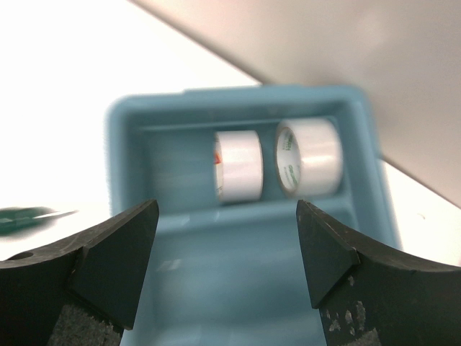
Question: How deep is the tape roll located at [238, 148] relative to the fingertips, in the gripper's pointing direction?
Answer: 15.0 centimeters

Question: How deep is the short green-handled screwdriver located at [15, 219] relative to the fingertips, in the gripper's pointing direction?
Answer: 8.4 centimeters

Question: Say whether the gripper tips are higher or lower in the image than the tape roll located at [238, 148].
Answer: lower

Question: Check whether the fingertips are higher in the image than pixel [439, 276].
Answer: yes

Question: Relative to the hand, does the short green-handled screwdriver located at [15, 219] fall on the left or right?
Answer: left

